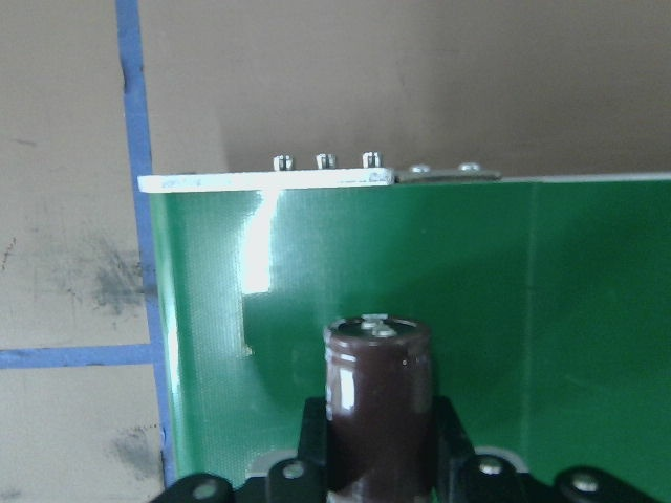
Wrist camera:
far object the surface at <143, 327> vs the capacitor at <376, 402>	the surface at <143, 327>
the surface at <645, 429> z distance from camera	16cm
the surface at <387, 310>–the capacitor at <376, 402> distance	4cm
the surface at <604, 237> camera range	15cm
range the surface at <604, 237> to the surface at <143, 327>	20cm
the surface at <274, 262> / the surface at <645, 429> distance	13cm
